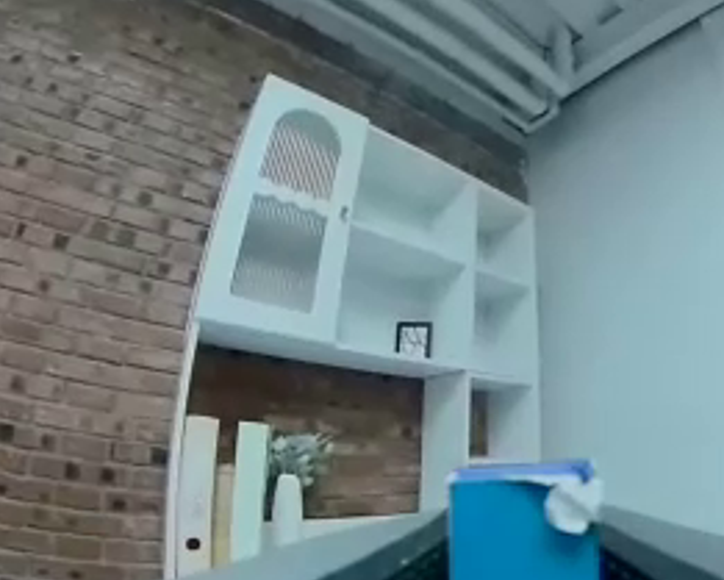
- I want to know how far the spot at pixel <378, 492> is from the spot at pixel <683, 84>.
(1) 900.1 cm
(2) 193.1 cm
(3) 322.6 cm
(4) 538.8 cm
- 2
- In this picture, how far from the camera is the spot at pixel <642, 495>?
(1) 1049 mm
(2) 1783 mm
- 1
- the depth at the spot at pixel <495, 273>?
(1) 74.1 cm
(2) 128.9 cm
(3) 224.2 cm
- 2
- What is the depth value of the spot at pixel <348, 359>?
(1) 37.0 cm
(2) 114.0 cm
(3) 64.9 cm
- 2
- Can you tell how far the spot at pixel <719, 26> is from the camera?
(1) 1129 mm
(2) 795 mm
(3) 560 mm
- 1
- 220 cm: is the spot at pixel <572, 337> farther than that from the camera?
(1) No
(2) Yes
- 1
